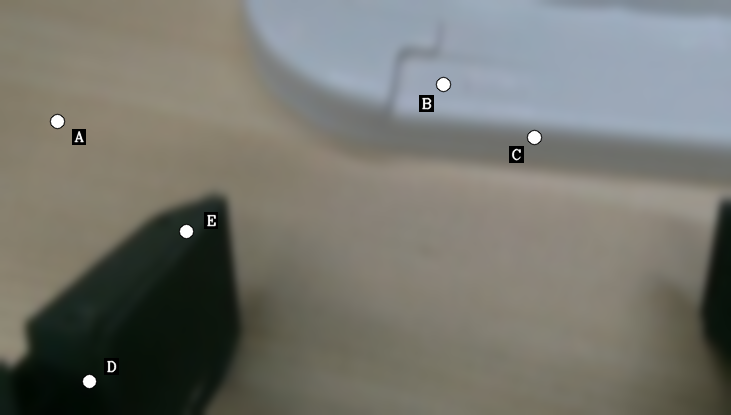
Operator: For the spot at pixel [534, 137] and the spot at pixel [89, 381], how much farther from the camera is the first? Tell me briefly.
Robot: Roughly 0.048 meters.
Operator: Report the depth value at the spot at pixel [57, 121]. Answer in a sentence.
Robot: Its depth is about 0.128 meters.
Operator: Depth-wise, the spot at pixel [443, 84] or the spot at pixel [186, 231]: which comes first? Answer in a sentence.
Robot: The spot at pixel [186, 231] is closest.
